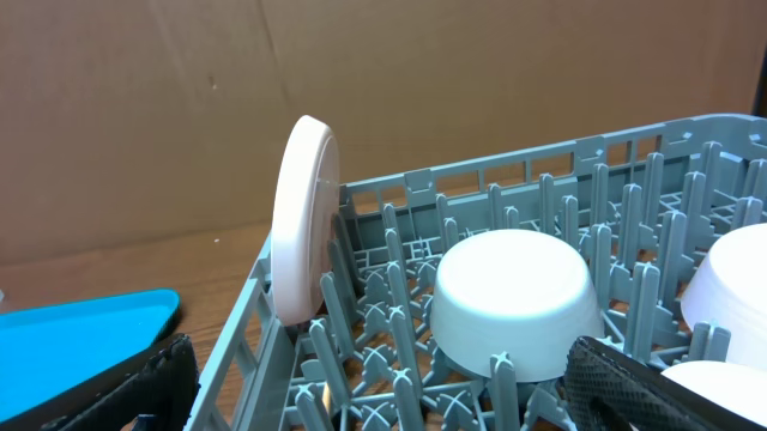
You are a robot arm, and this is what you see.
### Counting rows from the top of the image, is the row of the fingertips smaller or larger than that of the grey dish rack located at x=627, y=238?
Larger.

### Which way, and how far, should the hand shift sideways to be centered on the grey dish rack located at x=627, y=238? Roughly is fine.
23 cm to the right.

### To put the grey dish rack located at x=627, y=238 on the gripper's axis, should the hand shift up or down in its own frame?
Down.

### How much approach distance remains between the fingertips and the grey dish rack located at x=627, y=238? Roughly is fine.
25 cm.

